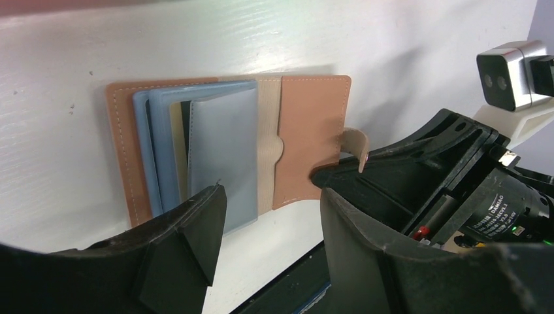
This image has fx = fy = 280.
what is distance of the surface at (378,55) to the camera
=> I'd estimate 25.2 centimeters.
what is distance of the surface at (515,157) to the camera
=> I'd estimate 17.4 centimeters.
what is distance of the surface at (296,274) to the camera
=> I'd estimate 28.2 centimeters.
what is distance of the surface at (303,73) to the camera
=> I'd estimate 20.6 centimeters.
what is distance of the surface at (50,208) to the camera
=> I'd estimate 13.5 centimeters.
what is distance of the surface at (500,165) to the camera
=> I'd estimate 18.0 centimeters.
